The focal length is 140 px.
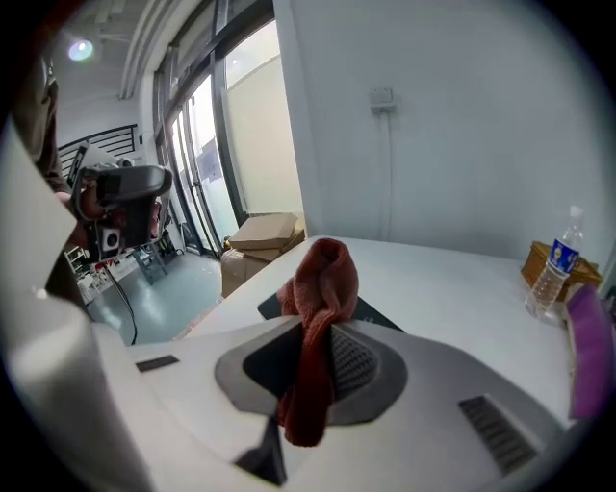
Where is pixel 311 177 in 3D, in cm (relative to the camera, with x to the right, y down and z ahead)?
(0.1, -28.5, 57.1)

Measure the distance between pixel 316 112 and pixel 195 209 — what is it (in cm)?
204.7

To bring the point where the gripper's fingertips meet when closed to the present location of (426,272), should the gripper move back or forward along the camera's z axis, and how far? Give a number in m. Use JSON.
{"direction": "forward", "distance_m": 0.209}

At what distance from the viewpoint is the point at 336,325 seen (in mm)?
88

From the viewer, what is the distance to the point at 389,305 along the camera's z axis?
0.271 meters

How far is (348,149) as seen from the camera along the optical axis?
1.547 ft

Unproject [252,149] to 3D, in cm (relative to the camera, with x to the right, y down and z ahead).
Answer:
(-47.4, -78.2, 100.5)

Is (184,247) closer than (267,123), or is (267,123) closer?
(267,123)

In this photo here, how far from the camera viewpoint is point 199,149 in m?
1.243

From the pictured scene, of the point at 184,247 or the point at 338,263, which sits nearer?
the point at 338,263

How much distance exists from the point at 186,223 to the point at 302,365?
332.3 centimetres

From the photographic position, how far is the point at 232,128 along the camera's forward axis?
992 mm

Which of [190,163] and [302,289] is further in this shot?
[190,163]

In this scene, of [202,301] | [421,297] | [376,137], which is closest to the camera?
[421,297]

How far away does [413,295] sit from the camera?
0.271m

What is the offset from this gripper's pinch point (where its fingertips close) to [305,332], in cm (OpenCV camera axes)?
(0.3, 0.8, -1.3)

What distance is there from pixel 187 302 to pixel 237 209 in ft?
4.216

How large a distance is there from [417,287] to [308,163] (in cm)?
57.0

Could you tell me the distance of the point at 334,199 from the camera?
1.903 feet

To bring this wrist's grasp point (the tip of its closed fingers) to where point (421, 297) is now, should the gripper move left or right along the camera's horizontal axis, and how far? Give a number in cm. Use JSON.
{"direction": "right", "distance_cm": 24.5}

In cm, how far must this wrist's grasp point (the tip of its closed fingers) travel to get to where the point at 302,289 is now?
2.0

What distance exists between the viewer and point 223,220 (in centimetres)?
158.8

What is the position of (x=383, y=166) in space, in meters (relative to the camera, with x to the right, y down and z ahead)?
(0.259, -0.282, 0.450)

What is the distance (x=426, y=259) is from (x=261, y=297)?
1.524 ft

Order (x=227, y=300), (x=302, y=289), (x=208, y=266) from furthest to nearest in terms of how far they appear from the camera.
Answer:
(x=208, y=266)
(x=227, y=300)
(x=302, y=289)

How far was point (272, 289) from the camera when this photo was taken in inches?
13.56

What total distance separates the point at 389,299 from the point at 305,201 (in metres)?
0.508
